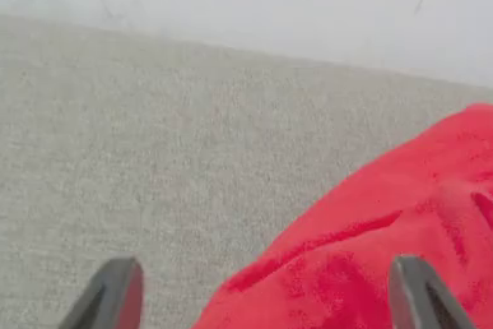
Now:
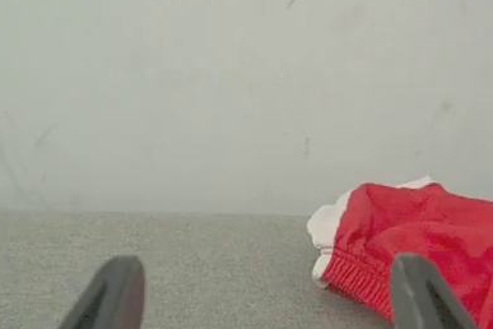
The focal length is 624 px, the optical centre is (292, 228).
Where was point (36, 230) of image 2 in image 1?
[140, 52]
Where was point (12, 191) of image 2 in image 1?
[99, 11]
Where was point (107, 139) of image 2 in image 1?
out of view
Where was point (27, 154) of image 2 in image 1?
out of view
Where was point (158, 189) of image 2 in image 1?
[253, 27]
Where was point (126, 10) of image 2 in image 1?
out of view
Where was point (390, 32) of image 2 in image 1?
out of view
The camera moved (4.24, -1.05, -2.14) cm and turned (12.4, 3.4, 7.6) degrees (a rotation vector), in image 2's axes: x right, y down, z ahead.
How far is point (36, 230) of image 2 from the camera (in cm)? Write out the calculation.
Same point in image 1: (140, 52)
Lens distortion: small
Without the rotation = (140, 52) rotated by (-12.4, -3.4, -7.6) degrees = (93, 213)
Disparity in x = 93 − 36 = 57 px
Pixels from centre = 93 − 292 = -199 px
Depth = (focal length × move right − pixels from centre × move ahead) ÷ disparity = (624 × 4.24 − (-199) × (-2.14)) ÷ 57 = (2645.76 − 425.86) ÷ 57 = 2219.9 ÷ 57 = 38.9 cm
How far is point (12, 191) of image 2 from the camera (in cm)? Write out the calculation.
Same point in image 1: (99, 11)
Lens distortion: small
Without the rotation = (99, 11) rotated by (-12.4, -3.4, -7.6) degrees = (50, 179)
Disparity in x = 50 − 12 = 38 px
Pixels from centre = 50 − 292 = -242 px
Depth = (focal length × move right − pixels from centre × move ahead) ÷ disparity = (624 × 4.24 − (-242) × (-2.14)) ÷ 38 = (2645.76 − 517.88) ÷ 38 = 2127.88 ÷ 38 = 56.0 cm
